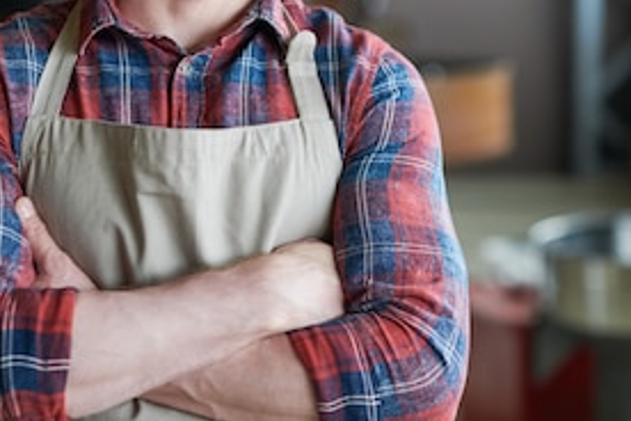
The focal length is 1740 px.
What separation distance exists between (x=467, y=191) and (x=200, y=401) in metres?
8.11

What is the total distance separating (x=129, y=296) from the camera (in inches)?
61.7

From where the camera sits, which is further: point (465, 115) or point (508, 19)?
point (508, 19)

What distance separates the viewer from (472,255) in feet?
24.8

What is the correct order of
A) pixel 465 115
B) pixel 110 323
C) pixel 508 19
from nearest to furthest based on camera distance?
pixel 110 323, pixel 465 115, pixel 508 19

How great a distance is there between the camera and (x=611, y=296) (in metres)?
4.12

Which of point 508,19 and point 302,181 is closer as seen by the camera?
point 302,181

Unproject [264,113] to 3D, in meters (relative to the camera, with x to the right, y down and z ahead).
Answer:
(-0.05, -0.09, 1.66)

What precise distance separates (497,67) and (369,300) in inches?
187

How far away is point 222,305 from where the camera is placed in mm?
1574

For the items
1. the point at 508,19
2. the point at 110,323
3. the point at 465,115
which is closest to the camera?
the point at 110,323

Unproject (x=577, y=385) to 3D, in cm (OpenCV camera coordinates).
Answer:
(72, 48, 481)

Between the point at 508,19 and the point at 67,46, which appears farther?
the point at 508,19

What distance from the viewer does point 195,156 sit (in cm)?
162

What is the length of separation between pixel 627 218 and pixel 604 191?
16.8 ft

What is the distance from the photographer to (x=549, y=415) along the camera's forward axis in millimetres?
4812

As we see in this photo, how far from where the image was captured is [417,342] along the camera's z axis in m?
1.59

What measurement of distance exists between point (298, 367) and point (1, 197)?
316 millimetres

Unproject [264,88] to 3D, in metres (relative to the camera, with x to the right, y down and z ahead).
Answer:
(-0.05, -0.12, 1.66)

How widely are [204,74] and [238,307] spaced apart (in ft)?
0.78

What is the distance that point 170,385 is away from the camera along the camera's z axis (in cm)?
161

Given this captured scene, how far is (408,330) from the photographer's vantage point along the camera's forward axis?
159 cm

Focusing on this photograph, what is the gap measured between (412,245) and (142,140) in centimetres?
27
